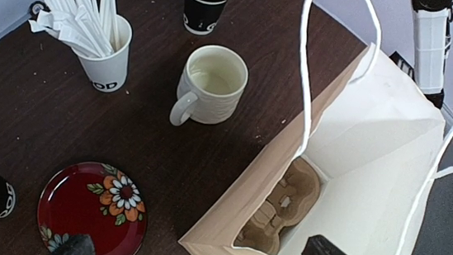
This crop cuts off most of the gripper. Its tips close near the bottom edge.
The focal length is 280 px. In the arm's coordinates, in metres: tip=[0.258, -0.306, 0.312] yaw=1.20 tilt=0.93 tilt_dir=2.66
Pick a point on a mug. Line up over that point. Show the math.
Mug: at (214, 80)
Where the gripper would land: (167, 249)
Error right in the image ≈ 0.065 m
Error up in the image ≈ 0.270 m
Image right, in the arm's axes = (cos(yaw), sin(yaw)) = (cos(1.20), sin(1.20)) = (0.362, 0.932)
Image up, in the arm's axes = (-sin(yaw), cos(yaw)) = (-0.932, 0.362)
Move = error right × image right + error up × image up = 0.065 × (0.362, 0.932) + 0.270 × (-0.932, 0.362) = (-0.228, 0.158) m
Goal = tip + move = (0.258, -0.306) + (-0.228, 0.158) = (0.030, -0.148) m
Distance to move = √((-0.228)² + 0.158²) = 0.277 m
Lined up before the move (within 0.02 m)? 0.277 ≥ 0.02, so no
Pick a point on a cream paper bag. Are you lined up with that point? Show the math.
Cream paper bag: at (373, 150)
Where the gripper would land: (167, 249)
Error right in the image ≈ 0.221 m
Error up in the image ≈ 0.094 m
Image right, in the arm's axes = (cos(yaw), sin(yaw)) = (cos(1.20), sin(1.20)) = (0.362, 0.932)
Image up, in the arm's axes = (-sin(yaw), cos(yaw)) = (-0.932, 0.362)
Move = error right × image right + error up × image up = 0.221 × (0.362, 0.932) + 0.094 × (-0.932, 0.362) = (-0.008, 0.240) m
Goal = tip + move = (0.258, -0.306) + (-0.008, 0.240) = (0.250, -0.066) m
Distance to move = √((-0.008)² + 0.240²) = 0.240 m
Lined up (within 0.02 m)? 0.240 ≥ 0.02, so no
